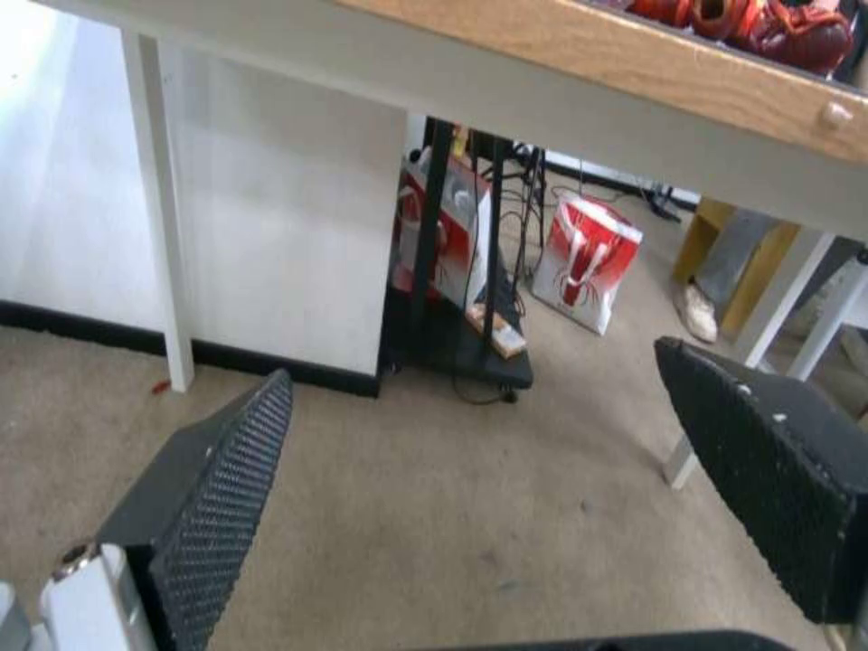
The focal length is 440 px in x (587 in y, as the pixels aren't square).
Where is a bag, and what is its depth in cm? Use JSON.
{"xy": [592, 245], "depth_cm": 149.1}
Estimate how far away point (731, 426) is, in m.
0.089
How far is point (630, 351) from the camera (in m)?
1.562
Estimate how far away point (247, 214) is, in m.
0.902
